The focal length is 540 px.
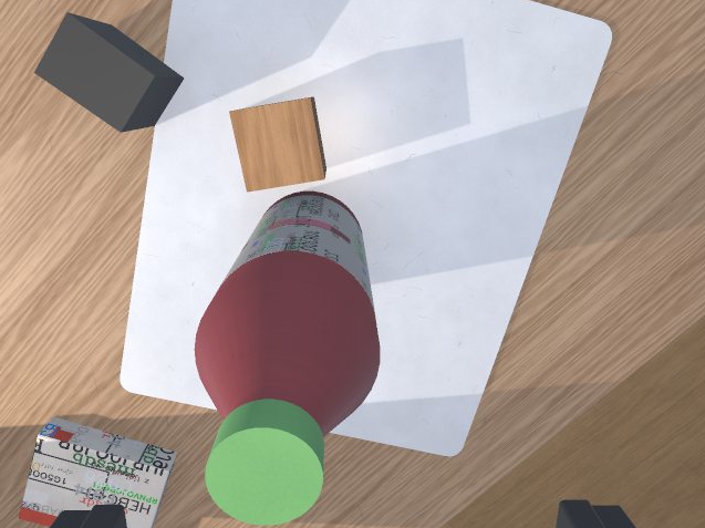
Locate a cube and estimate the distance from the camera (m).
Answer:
(279, 144), 0.287 m

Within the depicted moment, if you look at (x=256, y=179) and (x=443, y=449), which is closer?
(x=256, y=179)

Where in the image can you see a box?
(94, 474)

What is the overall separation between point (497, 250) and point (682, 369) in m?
1.21

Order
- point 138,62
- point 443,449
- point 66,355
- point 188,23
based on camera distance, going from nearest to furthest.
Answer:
point 138,62 < point 188,23 < point 66,355 < point 443,449

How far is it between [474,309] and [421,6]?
0.19 metres

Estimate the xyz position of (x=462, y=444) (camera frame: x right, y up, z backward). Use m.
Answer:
(0.080, -0.132, -0.398)

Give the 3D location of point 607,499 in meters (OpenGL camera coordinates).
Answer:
(0.664, -0.614, -1.419)

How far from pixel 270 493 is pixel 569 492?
1.49 m

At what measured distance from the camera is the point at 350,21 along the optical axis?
0.31m

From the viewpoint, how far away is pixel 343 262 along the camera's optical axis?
0.726 feet

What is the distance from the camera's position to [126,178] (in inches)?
13.23

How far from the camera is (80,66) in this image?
0.26 metres

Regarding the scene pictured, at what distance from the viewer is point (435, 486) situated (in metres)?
0.41

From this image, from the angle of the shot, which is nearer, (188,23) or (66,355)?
(188,23)

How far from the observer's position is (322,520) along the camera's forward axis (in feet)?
1.37

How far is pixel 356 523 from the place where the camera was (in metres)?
0.42

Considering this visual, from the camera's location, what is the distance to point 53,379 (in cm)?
37.7

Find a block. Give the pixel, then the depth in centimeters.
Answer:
(107, 73), 26.5 centimeters

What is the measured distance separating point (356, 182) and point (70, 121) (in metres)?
0.17

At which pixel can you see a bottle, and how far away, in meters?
(287, 355), 0.165 meters
